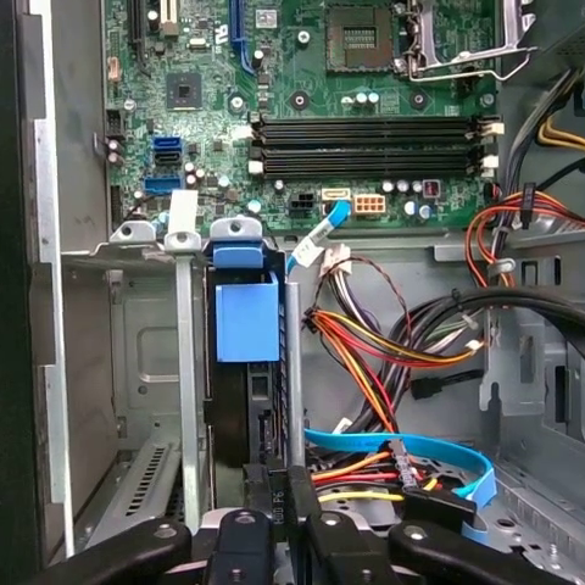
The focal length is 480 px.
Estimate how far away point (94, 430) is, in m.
0.256
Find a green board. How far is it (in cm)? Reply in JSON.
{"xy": [213, 127], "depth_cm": 29.8}
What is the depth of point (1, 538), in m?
0.146
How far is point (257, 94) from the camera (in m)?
0.298
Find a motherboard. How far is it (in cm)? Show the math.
Pixel: (278, 109)
Opposite edges: (107, 117), (492, 117)
Apparent size = 492 - 107 = 385 px
Physical size ~ 23.5 cm
Depth = focal length * physical size / apparent size = 480 * 23.5 / 385 = 29.3 cm
